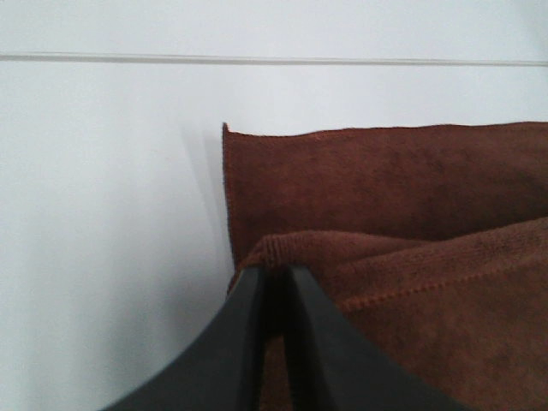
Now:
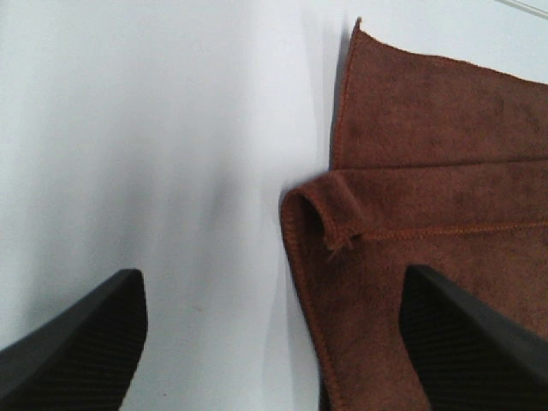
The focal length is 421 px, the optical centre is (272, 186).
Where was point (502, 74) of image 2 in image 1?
[390, 129]
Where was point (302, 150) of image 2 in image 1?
[201, 253]
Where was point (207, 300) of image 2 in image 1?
out of view
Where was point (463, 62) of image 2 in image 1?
[347, 129]
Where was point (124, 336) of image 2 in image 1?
on the gripper
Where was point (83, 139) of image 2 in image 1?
out of view
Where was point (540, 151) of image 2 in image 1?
[451, 188]
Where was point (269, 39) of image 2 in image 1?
[152, 161]
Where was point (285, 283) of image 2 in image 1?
hidden
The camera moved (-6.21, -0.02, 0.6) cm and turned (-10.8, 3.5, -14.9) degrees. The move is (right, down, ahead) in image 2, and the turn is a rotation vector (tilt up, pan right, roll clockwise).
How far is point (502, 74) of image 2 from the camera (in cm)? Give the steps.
Match in image 1: (390, 129)
Lens distortion: small
Without the rotation = (390, 129) rotated by (10.8, -3.5, 14.9) degrees = (388, 78)
Disparity in x = 388 − 502 = -114 px
Pixels from centre = 388 − 272 = 116 px
Depth = (focal length × move right − pixels from centre × move ahead) / disparity = (421 × (-6.21) − 116 × 0.6) / (-114) = (-2614.41 − 69.6) / (-114) = -2684.01 / (-114) = 23.5 cm
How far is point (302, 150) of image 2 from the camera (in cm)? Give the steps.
Match in image 1: (201, 253)
Lens distortion: small
Without the rotation = (201, 253) rotated by (10.8, -3.5, 14.9) degrees = (170, 150)
Disparity in x = 170 − 302 = -132 px
Pixels from centre = 170 − 272 = -102 px
Depth = (focal length × move right − pixels from centre × move ahead) / disparity = (421 × (-6.21) − (-102) × 0.6) / (-132) = (-2614.41 − (-61.2)) / (-132) = -2553.21 / (-132) = 19.3 cm
